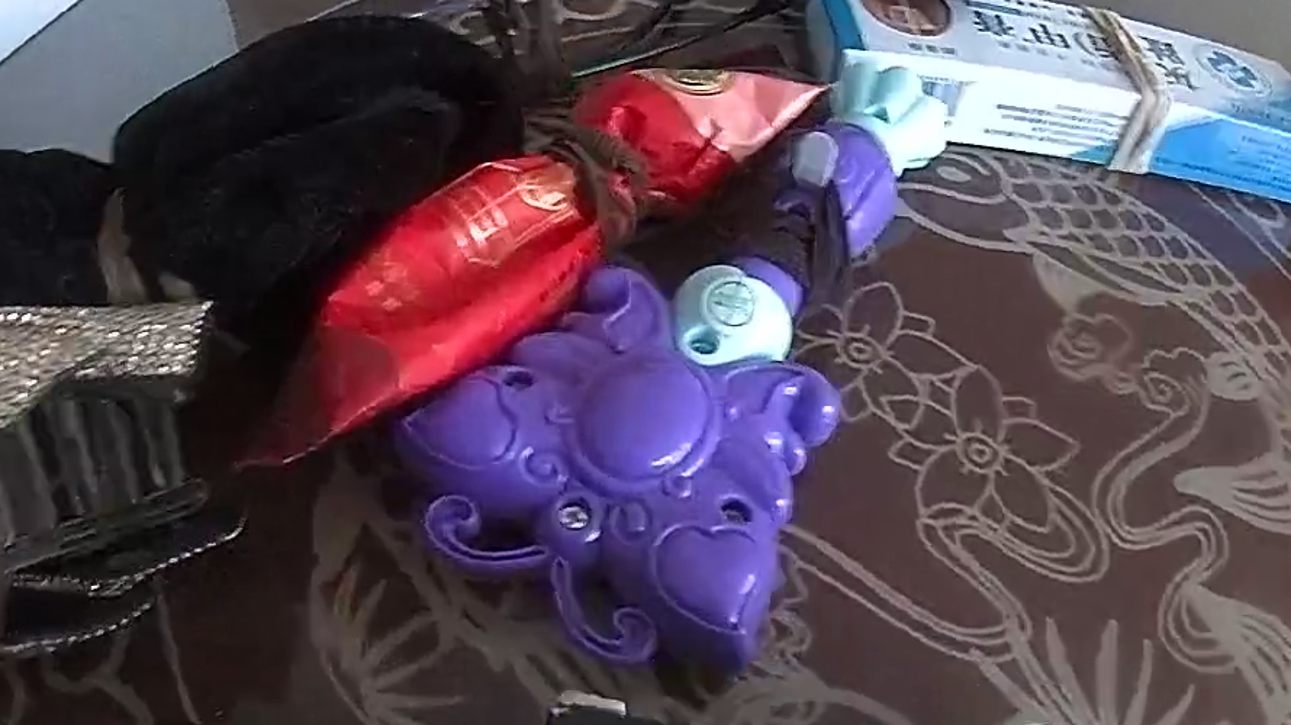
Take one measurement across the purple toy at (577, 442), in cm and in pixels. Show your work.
True span: about 4.6 cm
Endpoints: (461, 378), (776, 552)
Span in the image = sqrt((776 - 461)^2 + (552 - 378)^2) = 360 px
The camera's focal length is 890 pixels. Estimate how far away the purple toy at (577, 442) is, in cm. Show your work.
Distance = focal length * true span / span in the image = 890 * 4.6 / 360 = 11.4 cm
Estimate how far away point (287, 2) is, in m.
0.21
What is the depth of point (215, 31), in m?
0.20
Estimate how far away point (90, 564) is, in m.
0.12
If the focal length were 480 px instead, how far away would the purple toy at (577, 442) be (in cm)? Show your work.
Distance = focal length * true span / span in the image = 480 * 4.6 / 360 = 6.1 cm
